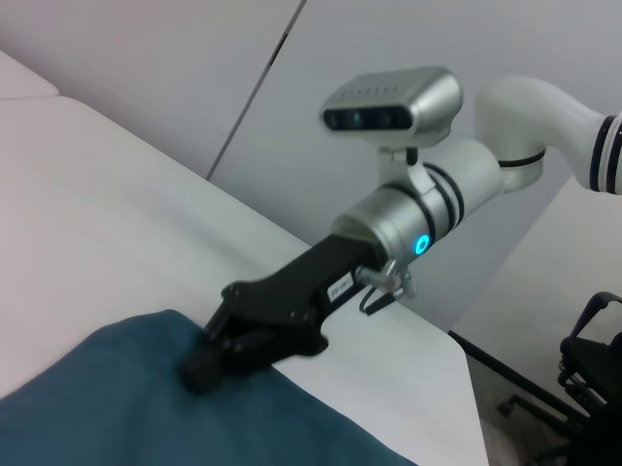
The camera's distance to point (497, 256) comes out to 745 mm.
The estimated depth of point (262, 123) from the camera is 750 mm.
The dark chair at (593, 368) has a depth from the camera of 2098 mm.
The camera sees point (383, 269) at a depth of 430 mm.
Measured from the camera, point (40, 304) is 382 mm away.
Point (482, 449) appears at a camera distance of 529 mm.
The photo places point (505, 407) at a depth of 2550 mm.
